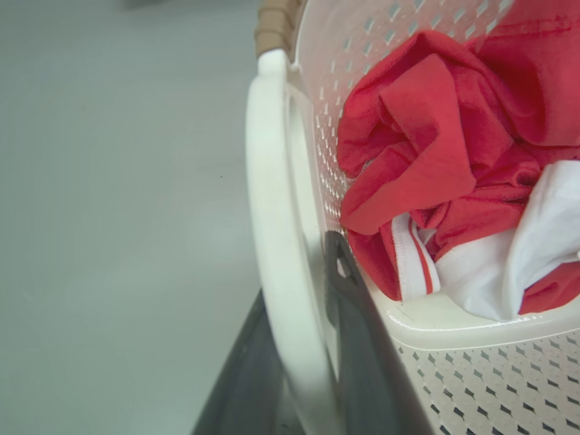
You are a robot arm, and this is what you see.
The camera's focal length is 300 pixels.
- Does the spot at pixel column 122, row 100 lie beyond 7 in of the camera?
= yes
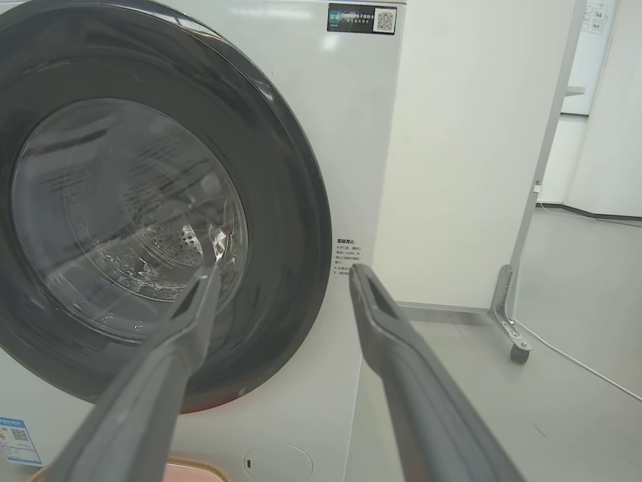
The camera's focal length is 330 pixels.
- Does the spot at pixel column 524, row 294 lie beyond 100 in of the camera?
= no
